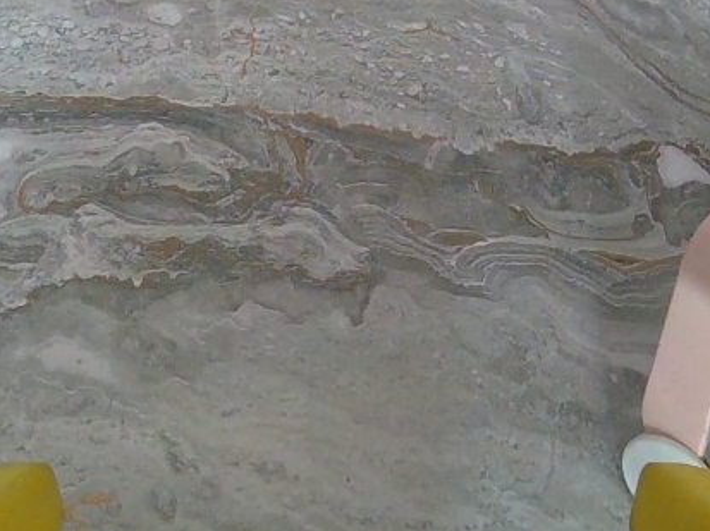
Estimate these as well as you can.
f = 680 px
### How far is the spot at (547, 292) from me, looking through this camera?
around 0.194 m

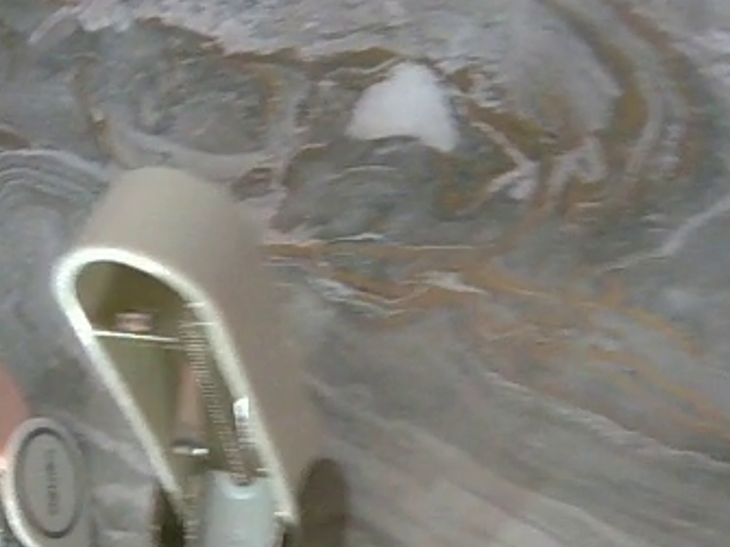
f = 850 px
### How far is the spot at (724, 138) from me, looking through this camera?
around 0.158 m

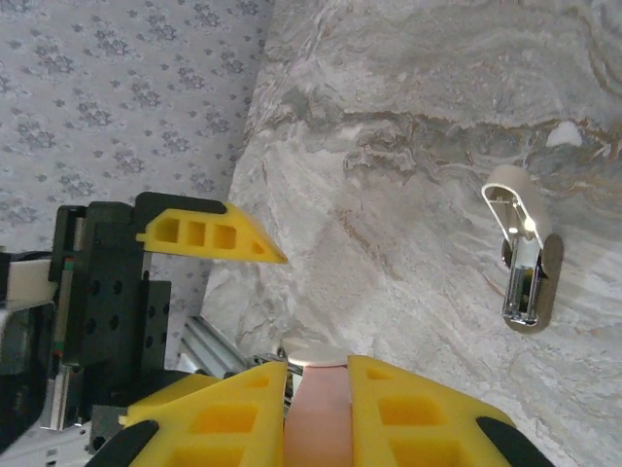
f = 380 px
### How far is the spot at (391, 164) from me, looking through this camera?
around 0.374 m

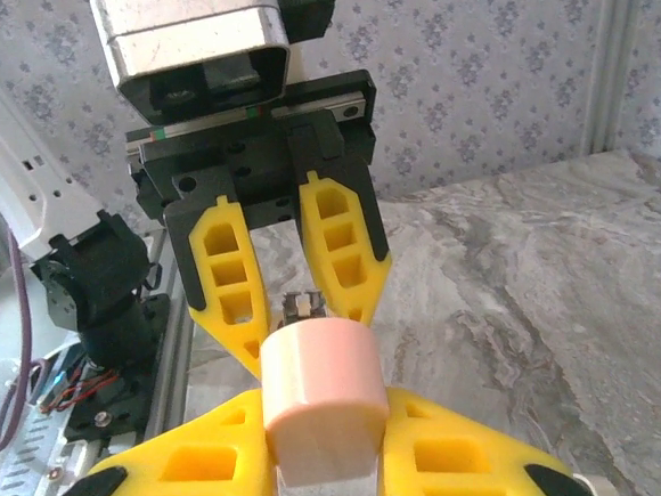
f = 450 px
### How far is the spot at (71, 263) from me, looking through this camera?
around 0.358 m

